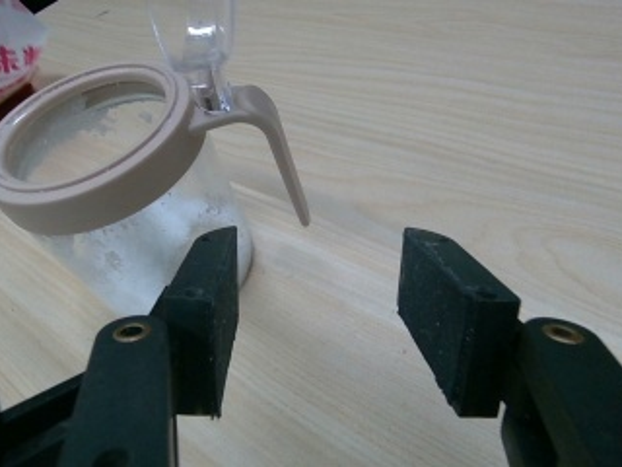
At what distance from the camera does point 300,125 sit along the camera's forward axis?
0.273 meters

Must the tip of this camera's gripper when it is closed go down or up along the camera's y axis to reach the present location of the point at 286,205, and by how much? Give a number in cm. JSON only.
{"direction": "up", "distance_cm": 2.2}

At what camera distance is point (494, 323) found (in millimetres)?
73

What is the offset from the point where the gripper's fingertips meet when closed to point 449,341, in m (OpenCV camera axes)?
(0.024, 0.013, -0.033)

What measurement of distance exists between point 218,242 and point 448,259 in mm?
49

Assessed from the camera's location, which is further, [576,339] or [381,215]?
[381,215]

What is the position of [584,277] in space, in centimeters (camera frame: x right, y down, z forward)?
(11.3, 1.8, 18.2)

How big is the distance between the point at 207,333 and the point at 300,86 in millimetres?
262

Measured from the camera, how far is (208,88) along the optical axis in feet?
0.435

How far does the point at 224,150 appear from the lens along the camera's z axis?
0.269 metres

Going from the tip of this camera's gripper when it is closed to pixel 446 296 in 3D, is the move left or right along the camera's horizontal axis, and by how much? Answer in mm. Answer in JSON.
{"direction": "right", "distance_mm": 24}

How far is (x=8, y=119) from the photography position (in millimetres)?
152

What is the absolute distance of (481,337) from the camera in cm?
7.3

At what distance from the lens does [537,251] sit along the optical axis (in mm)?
193

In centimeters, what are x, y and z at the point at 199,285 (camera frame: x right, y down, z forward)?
(-2.0, 0.9, 7.5)

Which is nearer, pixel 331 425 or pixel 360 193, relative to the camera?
pixel 331 425

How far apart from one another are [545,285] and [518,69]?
0.530 ft

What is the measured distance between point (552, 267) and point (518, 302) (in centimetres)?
13.4

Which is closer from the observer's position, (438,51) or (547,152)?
(547,152)

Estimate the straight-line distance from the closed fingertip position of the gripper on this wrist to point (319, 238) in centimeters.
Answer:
10.1

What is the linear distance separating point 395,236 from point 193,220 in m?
0.100

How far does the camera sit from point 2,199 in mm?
123

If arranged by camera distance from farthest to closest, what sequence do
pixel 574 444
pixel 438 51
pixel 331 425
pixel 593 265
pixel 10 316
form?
pixel 438 51
pixel 10 316
pixel 593 265
pixel 331 425
pixel 574 444

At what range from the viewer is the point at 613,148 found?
224mm

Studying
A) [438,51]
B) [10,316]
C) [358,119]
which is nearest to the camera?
[10,316]

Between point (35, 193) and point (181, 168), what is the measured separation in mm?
44

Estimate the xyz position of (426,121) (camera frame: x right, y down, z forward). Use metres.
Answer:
(0.069, -0.067, 0.258)
